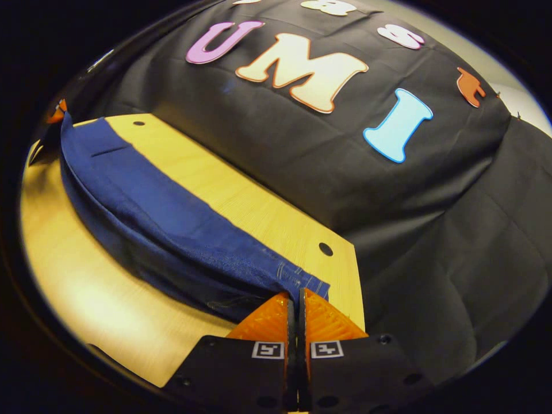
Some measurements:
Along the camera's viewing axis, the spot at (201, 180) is 47.6cm out.
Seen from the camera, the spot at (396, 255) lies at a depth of 69.2cm.
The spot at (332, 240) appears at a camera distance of 61.4cm.
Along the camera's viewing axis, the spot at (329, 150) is 49.7cm out.
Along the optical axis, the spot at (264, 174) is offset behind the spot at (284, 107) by 15.4cm.
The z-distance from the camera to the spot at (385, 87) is 34.9cm.
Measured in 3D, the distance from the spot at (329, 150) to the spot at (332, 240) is 34.7cm.
